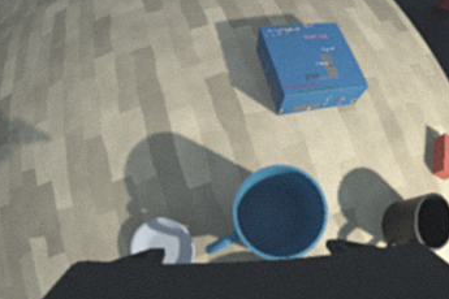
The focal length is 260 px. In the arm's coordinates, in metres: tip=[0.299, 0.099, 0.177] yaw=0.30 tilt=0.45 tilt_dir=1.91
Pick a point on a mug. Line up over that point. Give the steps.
Mug: at (277, 213)
Going straight down, the gripper lands at: (238, 240)
Error right in the image ≈ 0.048 m
Error up in the image ≈ 0.030 m
Image right, in the arm's axes = (cos(yaw), sin(yaw)) = (cos(0.30), sin(0.30)) = (0.955, 0.296)
Image up, in the arm's axes = (-sin(yaw), cos(yaw)) = (-0.296, 0.955)
Move = error right · image right + error up · image up = 0.048 · (0.955, 0.296) + 0.030 · (-0.296, 0.955) = (0.037, 0.043) m
Goal = tip + move = (0.299, 0.099) + (0.037, 0.043) = (0.336, 0.142) m
Length of the move = √(0.037² + 0.043²) = 0.057 m
Lined up already (within 0.02 m)? 0.057 ≥ 0.02, so no
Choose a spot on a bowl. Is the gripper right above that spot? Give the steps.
Bowl: at (165, 238)
Going straight down, the gripper lands at: (238, 240)
Error right in the image ≈ -0.088 m
Error up in the image ≈ 0.005 m
Image right, in the arm's axes = (cos(yaw), sin(yaw)) = (cos(0.30), sin(0.30)) = (0.955, 0.296)
Image up, in the arm's axes = (-sin(yaw), cos(yaw)) = (-0.296, 0.955)
Move = error right · image right + error up · image up = -0.088 · (0.955, 0.296) + 0.005 · (-0.296, 0.955) = (-0.086, -0.021) m
Goal = tip + move = (0.299, 0.099) + (-0.086, -0.021) = (0.213, 0.078) m
Length of the move = √((-0.086)² + (-0.021)²) = 0.089 m
Lined up (within 0.02 m)? 0.089 ≥ 0.02, so no
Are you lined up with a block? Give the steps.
Block: at (444, 156)
Going straight down, the gripper lands at: (238, 240)
Error right in the image ≈ 0.313 m
Error up in the image ≈ 0.093 m
Image right, in the arm's axes = (cos(yaw), sin(yaw)) = (cos(0.30), sin(0.30)) = (0.955, 0.296)
Image up, in the arm's axes = (-sin(yaw), cos(yaw)) = (-0.296, 0.955)
Move = error right · image right + error up · image up = 0.313 · (0.955, 0.296) + 0.093 · (-0.296, 0.955) = (0.271, 0.181) m
Goal = tip + move = (0.299, 0.099) + (0.271, 0.181) = (0.570, 0.280) m
Length of the move = √(0.271² + 0.181²) = 0.326 m
Lined up (within 0.02 m)? 0.326 ≥ 0.02, so no
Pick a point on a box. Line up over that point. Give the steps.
Box: at (309, 66)
Going straight down, the gripper lands at: (238, 240)
Error right in the image ≈ 0.097 m
Error up in the image ≈ 0.205 m
Image right, in the arm's axes = (cos(yaw), sin(yaw)) = (cos(0.30), sin(0.30)) = (0.955, 0.296)
Image up, in the arm's axes = (-sin(yaw), cos(yaw)) = (-0.296, 0.955)
Move = error right · image right + error up · image up = 0.097 · (0.955, 0.296) + 0.205 · (-0.296, 0.955) = (0.032, 0.224) m
Goal = tip + move = (0.299, 0.099) + (0.032, 0.224) = (0.331, 0.323) m
Length of the move = √(0.032² + 0.224²) = 0.226 m
Lined up already (within 0.02 m)? 0.226 ≥ 0.02, so no
